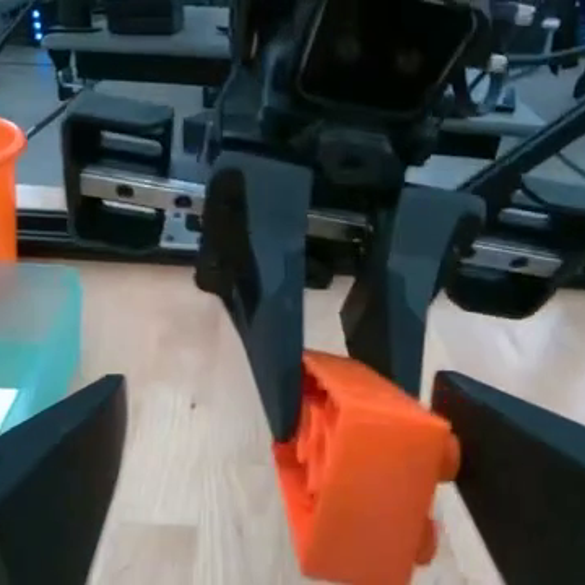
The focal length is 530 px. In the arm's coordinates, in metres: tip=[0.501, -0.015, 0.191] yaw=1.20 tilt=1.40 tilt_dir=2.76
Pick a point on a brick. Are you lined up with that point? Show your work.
Brick: at (363, 463)
Spot straight below the gripper: (268, 460)
Error right in the image ≈ 0.014 m
Error up in the image ≈ -0.024 m
Image right, in the arm's axes = (cos(yaw), sin(yaw)) = (cos(1.20), sin(1.20)) = (0.362, 0.932)
Image up, in the arm's axes = (-sin(yaw), cos(yaw)) = (-0.932, 0.362)
Move = error right × image right + error up × image up = 0.014 × (0.362, 0.932) + (-0.024) × (-0.932, 0.362) = (0.027, 0.004) m
Goal = tip + move = (0.501, -0.015) + (0.027, 0.004) = (0.528, -0.011) m
Length of the move = √(0.027² + 0.004²) = 0.027 m
Lined up (within 0.02 m)? 0.027 ≥ 0.02, so no
